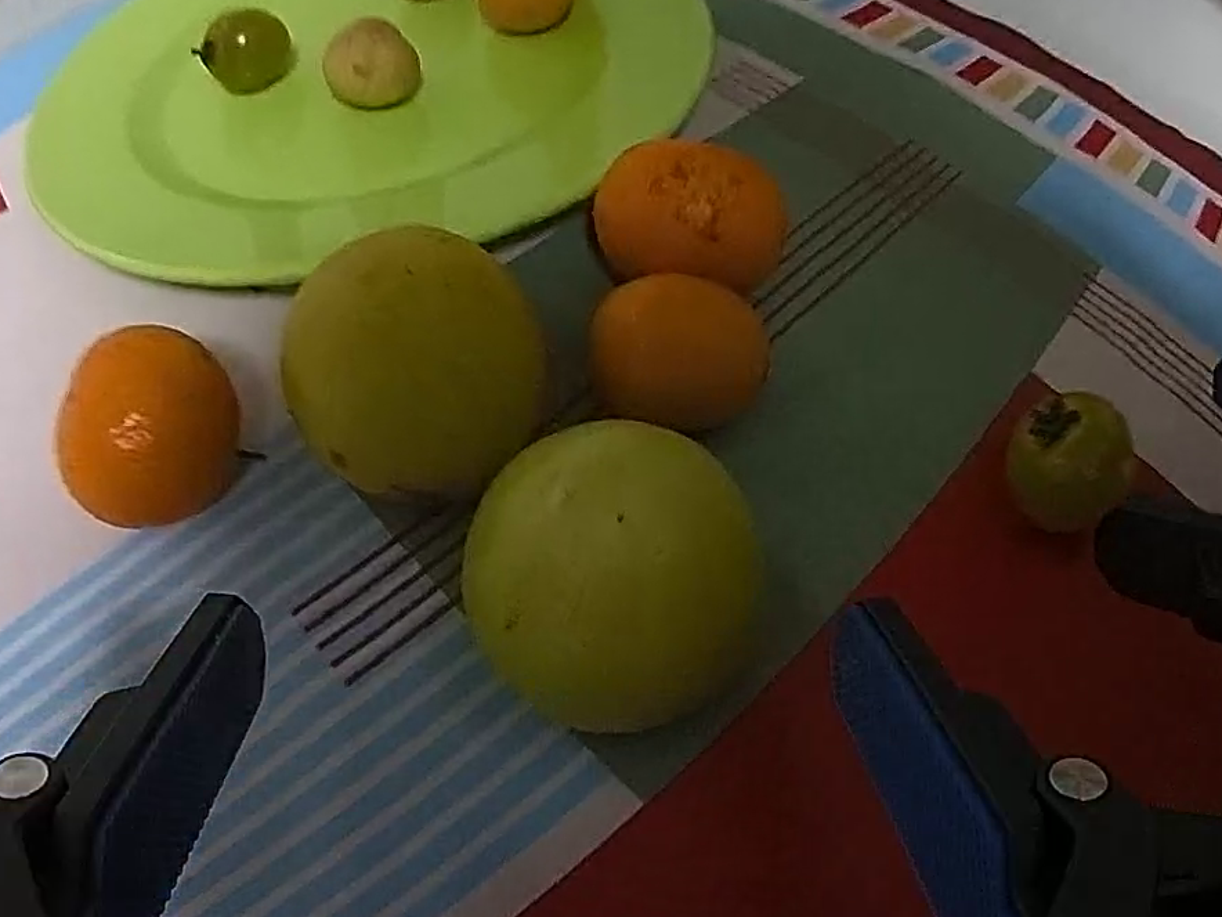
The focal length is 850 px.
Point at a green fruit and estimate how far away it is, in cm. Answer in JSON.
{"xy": [614, 573], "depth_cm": 11.3}
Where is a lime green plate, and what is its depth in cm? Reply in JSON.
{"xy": [177, 179], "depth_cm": 22.5}
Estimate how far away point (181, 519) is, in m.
0.155
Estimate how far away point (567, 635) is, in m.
0.114
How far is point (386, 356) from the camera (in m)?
0.138
